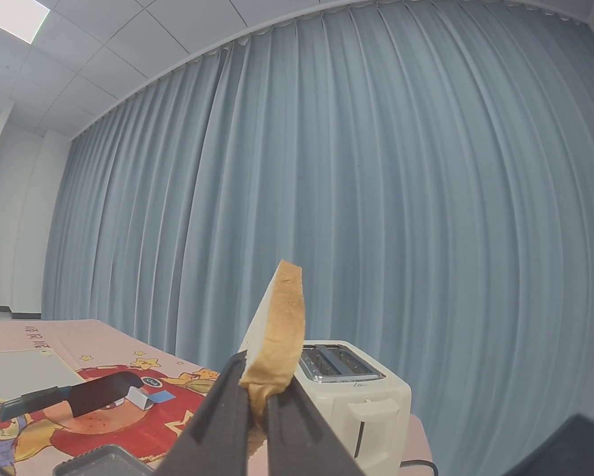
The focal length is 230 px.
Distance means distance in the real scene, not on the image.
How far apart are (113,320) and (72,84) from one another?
263.9 centimetres

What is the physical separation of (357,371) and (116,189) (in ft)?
7.340

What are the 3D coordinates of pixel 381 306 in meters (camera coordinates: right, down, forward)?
(0.334, 0.264, 0.883)

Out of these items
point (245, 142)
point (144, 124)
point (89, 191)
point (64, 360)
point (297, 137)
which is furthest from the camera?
point (89, 191)

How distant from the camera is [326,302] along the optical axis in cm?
96.2

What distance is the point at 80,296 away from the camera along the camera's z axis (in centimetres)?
160.4

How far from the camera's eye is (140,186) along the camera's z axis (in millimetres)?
1491

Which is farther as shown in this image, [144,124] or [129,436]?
[144,124]

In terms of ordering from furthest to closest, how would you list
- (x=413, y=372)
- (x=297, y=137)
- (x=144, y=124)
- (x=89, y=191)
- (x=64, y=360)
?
(x=89, y=191)
(x=144, y=124)
(x=297, y=137)
(x=413, y=372)
(x=64, y=360)

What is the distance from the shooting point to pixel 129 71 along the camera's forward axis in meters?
1.645

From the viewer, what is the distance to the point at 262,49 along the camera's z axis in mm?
1407

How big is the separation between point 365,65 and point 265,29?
0.989 meters

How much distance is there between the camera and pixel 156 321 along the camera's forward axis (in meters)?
1.209

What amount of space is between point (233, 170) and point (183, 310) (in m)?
0.832

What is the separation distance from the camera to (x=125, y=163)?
1.676 m

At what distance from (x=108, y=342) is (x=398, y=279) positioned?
1.077 meters

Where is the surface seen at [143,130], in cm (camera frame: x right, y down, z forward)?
(-135.1, -98.6, 168.4)

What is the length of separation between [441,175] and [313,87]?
844mm

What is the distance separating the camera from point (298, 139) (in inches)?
44.57

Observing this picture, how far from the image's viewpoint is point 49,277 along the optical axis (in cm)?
195.6

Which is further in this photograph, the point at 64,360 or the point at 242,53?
the point at 242,53

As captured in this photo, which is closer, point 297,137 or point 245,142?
point 297,137

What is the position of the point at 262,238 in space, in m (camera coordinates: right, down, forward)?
(-0.166, 0.001, 1.109)
